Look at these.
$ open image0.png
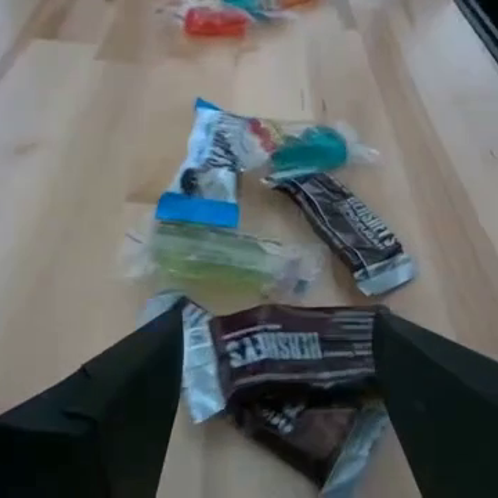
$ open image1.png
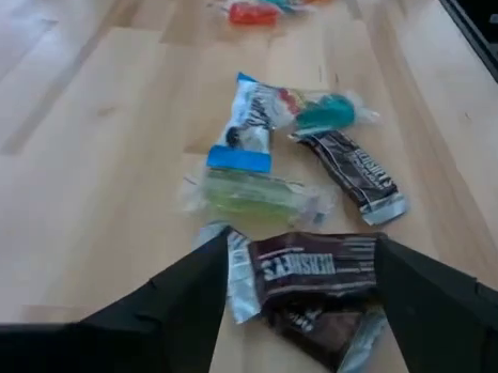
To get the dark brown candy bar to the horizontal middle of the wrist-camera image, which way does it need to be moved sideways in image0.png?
left
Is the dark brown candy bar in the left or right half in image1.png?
right
